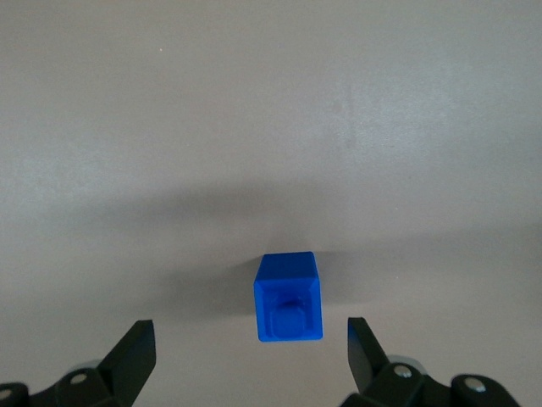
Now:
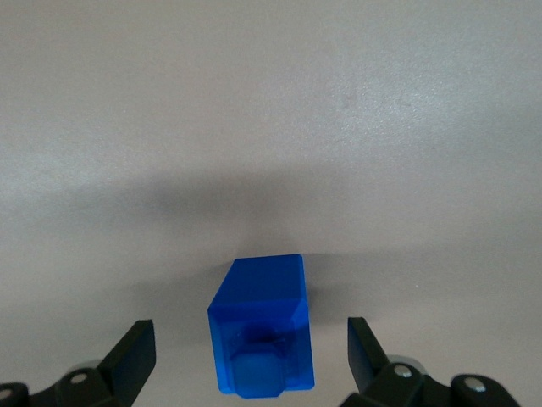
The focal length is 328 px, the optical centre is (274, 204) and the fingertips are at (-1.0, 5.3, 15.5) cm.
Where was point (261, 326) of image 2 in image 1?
[289, 294]
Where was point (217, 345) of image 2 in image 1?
[259, 305]
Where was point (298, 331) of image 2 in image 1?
[313, 298]
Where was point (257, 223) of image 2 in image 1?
[277, 227]
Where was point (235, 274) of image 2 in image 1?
[264, 264]
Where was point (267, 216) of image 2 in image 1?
[286, 223]
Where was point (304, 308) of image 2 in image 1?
[318, 284]
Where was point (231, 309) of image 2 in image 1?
[269, 283]
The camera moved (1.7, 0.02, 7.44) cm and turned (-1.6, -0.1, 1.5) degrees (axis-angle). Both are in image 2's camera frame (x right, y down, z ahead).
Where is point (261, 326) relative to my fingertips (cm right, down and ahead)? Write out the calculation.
Same point in image 1: (289, 294)
Lens distortion: small
Corrected for the turn = (289, 294) rotated by (1.6, 0.1, -1.5) degrees = (292, 284)
Disparity in y = 284 − 326 = -42 px
Pixels from centre = 284 − 204 = 80 px
Depth = (focal length × move down − pixels from centre × move ahead) / disparity = (328 × 0.02 − 80 × 7.44) / (-42) = (6.56 − 595.2) / (-42) = -588.64 / (-42) = 14.0 cm
Right of the camera = (x − centre x) × depth / focal length = (261 − 274) × 14.0 / 328 = -0.6 cm
Down from the camera = (y − centre y) × depth / focal length = (326 − 204) × 14.0 / 328 = 5.2 cm
From the fingertips = (right, down, depth) − fingertips = (-0.6, 5.2, 14.0) − (-1.0, 5.3, 15.5) = (0.4, -0.1, -1.5) cm
Is that point where the fingertips would close? yes
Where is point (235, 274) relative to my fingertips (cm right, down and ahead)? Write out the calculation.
Same point in image 1: (264, 264)
Lens distortion: small
Corrected for the turn = (264, 264) rotated by (1.6, 0.1, -1.5) degrees = (266, 255)
Disparity in x = 266 − 235 = 31 px
Pixels from centre = 266 − 274 = -8 px
Depth = (focal length × move right − pixels from centre × move ahead) / disparity = (328 × 1.7 − (-8) × 7.44) / 31 = (557.6 − (-59.52)) / 31 = 617.12 / 31 = 19.9 cm
Right of the camera = (x − centre x) × depth / focal length = (235 − 274) × 19.9 / 328 = -2.4 cm
Down from the camera = (y − centre y) × depth / focal length = (274 − 204) × 19.9 / 328 = 4.2 cm
From the fingertips = (right, down, depth) − fingertips = (-2.4, 4.2, 19.9) − (-1.0, 5.3, 15.5) = (-1.4, -1.1, 4.4) cm
Is that point where the fingertips would close? no
